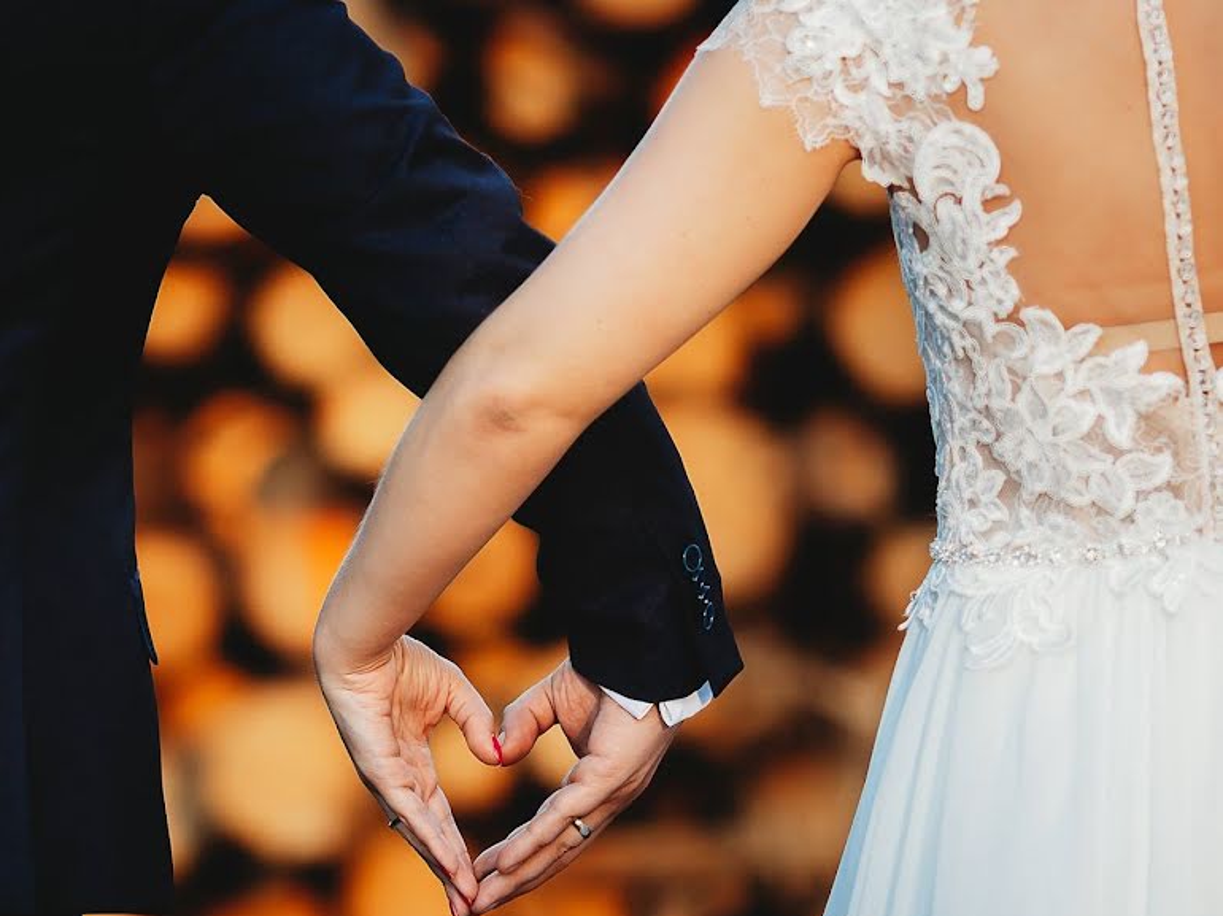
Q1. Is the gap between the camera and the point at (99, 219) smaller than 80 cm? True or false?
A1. False

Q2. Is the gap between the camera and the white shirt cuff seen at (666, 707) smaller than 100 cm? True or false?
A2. False

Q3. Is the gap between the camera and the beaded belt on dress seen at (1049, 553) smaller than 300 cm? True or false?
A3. True

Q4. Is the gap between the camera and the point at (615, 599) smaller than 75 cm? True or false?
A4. False

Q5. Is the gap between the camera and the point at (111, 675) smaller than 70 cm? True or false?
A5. False

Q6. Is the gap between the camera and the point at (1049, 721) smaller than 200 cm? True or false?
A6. True

